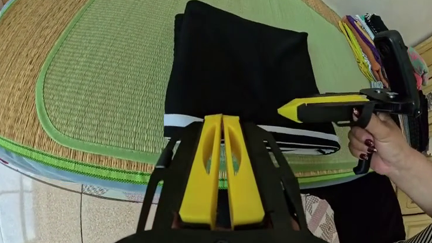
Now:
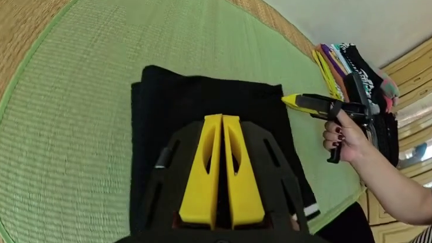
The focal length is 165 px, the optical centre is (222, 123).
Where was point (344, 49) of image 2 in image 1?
[369, 19]
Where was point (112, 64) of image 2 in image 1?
[158, 8]
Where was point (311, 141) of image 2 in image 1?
[334, 90]
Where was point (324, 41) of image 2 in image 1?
[349, 12]
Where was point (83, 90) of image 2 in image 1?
[135, 21]
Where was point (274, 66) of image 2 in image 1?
[296, 23]
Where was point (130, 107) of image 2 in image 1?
[171, 33]
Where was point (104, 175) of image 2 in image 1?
[148, 72]
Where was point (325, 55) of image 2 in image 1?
[351, 25]
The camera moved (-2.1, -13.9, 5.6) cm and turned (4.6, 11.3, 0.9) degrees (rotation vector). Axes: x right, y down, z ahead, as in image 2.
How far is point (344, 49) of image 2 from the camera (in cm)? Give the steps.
Match in image 1: (369, 19)
Lens distortion: too large to triangulate
Depth ~ 80.0 cm
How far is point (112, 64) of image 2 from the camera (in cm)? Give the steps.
Match in image 1: (158, 8)
Lens distortion: too large to triangulate
Depth ~ 24.7 cm
